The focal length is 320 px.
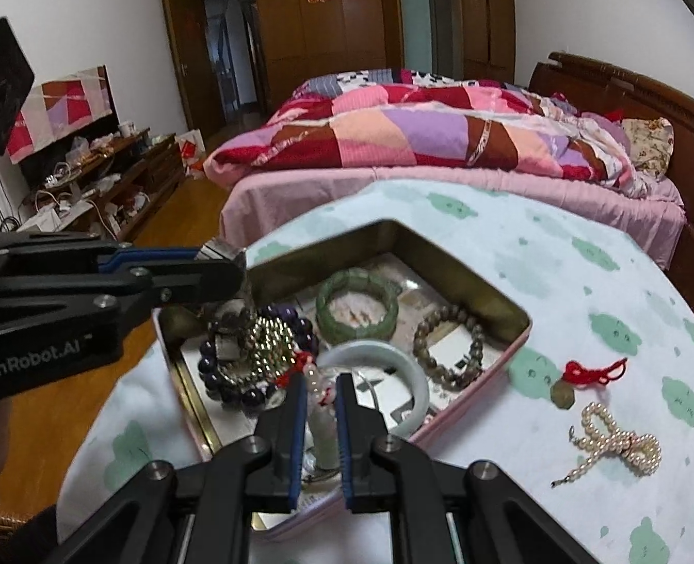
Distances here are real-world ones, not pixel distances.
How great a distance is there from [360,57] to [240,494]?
3.414m

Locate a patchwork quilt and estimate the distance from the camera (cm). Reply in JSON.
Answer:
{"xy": [430, 132], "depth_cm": 81.9}

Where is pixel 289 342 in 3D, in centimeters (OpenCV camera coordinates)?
(-3.7, 3.9, 19.8)

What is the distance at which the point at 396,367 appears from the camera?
7.83 inches

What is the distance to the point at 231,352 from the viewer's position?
0.173 meters

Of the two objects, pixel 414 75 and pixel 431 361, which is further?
pixel 414 75

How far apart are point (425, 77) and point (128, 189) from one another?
2030 millimetres

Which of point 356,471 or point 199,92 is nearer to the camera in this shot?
point 356,471

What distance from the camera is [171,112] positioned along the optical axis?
7.841ft

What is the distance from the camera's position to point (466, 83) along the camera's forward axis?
1.740 metres

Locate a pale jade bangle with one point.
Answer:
[380,360]

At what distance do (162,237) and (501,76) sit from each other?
3504 millimetres

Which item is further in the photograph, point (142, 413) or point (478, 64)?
point (478, 64)

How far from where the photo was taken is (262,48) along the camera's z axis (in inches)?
96.45

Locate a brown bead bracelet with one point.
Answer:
(451, 346)

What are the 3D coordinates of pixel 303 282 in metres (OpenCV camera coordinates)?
(-0.034, 0.000, 0.247)

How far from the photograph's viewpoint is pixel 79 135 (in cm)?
117.5

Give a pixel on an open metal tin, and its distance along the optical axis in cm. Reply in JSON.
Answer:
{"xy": [523, 320], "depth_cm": 18.1}

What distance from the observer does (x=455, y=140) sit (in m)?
0.820

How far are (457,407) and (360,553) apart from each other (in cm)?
9.0

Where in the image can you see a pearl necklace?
[621,447]

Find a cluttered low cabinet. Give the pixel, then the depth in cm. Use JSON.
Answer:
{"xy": [95, 183], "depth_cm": 123.2}

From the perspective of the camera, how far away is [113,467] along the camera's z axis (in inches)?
5.22
